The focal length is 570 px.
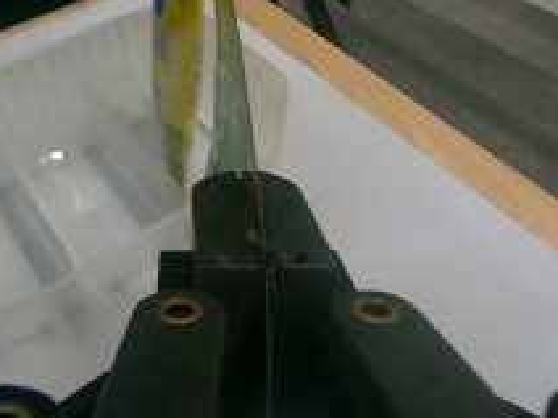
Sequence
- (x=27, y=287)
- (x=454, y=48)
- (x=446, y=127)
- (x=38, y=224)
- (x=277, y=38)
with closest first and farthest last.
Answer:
(x=27, y=287) < (x=38, y=224) < (x=446, y=127) < (x=277, y=38) < (x=454, y=48)

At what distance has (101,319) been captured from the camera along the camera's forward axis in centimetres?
34.5

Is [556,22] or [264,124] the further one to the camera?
[556,22]

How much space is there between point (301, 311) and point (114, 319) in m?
0.289

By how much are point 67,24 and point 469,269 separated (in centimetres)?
42.8

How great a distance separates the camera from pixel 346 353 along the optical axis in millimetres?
68

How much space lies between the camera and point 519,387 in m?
0.349

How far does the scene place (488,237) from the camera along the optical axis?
0.413m

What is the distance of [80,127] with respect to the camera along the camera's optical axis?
1.369ft

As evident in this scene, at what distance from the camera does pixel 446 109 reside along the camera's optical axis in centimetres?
150.3

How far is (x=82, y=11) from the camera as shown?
559mm

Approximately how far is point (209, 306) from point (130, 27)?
368mm

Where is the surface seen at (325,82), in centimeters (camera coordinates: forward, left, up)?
(50.5, -3.8, 11.0)

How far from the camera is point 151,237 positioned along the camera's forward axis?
0.337m

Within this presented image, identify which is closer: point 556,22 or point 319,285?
point 319,285

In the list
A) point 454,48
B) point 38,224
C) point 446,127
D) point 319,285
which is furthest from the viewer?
point 454,48

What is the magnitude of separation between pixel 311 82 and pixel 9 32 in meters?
0.303

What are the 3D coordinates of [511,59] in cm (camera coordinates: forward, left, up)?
(165.4, -62.4, 41.1)

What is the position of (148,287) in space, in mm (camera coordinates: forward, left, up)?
(360, 84, -51)

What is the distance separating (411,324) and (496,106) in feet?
5.137

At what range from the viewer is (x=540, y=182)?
4.502 feet

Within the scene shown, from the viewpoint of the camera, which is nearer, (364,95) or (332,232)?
(332,232)

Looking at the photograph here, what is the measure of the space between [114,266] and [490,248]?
9.80 inches
